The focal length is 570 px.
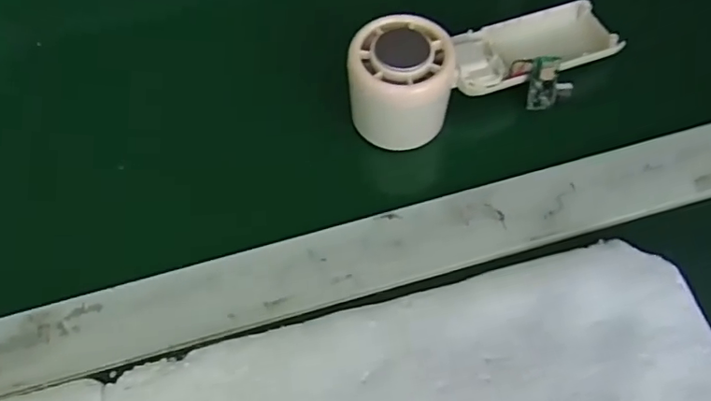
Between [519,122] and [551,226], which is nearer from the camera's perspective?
[551,226]

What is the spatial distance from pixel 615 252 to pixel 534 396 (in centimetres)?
8.0

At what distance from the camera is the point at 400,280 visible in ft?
0.930

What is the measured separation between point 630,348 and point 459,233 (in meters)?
0.095

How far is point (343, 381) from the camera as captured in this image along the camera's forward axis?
0.840ft

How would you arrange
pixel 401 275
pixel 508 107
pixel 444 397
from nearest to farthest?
pixel 444 397 → pixel 401 275 → pixel 508 107

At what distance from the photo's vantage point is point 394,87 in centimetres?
29.4

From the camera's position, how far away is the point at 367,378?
10.07 inches

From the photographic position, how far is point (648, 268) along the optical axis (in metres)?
0.269

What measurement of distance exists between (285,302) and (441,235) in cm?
8.7

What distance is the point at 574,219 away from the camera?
0.977 ft

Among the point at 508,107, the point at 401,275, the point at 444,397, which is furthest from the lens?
the point at 508,107

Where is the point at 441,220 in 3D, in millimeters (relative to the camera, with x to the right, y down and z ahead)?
(46, 10, 302)

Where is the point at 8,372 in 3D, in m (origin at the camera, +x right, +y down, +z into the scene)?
(-0.169, 0.084, 0.281)

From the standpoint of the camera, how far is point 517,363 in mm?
257

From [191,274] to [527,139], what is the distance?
0.699 feet

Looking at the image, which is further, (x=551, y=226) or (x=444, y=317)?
(x=551, y=226)

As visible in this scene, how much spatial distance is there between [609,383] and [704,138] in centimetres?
15.1

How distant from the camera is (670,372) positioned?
0.251 meters

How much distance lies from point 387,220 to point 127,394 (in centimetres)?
15.0

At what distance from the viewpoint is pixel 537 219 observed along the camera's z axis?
298 millimetres

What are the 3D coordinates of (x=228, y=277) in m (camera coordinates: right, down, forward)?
(-0.066, 0.039, 0.295)

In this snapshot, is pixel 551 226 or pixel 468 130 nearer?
pixel 551 226
